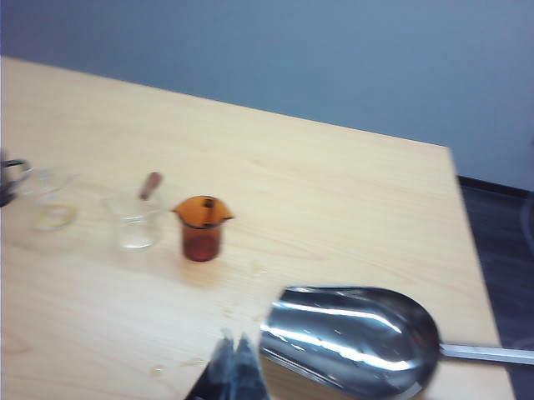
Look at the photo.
Input: Determine the axial distance between the fingertips and the metal scoop at (350, 337). Tell me briefly.
Output: About 192 millimetres.
Input: Which way is the metal scoop at (350, 337), left or right of the gripper jaws? Tell me briefly.
Output: Right, that's it.
